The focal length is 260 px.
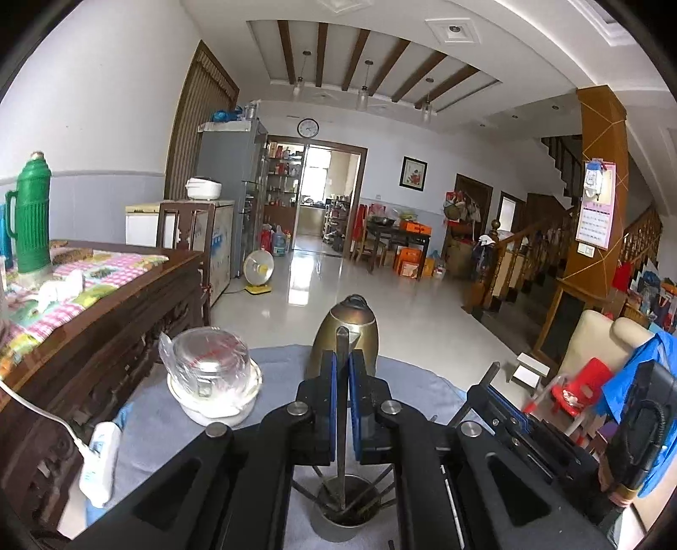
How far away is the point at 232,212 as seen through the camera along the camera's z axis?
2318 mm

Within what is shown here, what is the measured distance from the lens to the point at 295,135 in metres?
3.84

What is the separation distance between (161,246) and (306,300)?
62.02 inches

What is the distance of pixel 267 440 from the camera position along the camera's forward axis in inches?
2.43

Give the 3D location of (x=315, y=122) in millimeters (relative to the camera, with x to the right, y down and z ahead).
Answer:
(-383, -2884, 3779)

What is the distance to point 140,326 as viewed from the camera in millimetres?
456

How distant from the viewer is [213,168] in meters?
2.32

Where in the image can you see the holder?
(348, 515)

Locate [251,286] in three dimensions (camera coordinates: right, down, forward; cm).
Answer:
(-89.6, -4.0, 258.9)

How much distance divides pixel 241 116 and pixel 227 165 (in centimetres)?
60.2

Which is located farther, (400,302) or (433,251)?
(433,251)

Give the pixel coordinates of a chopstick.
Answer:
[342,380]

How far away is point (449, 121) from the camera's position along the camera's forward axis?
337.4cm

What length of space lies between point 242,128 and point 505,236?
3.25 m

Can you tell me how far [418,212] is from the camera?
4477mm

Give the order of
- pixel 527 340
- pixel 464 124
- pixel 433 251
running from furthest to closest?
pixel 433 251 → pixel 464 124 → pixel 527 340

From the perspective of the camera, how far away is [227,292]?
95.56 inches

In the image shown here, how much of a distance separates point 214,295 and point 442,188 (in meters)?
4.29

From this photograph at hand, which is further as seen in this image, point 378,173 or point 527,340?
point 378,173
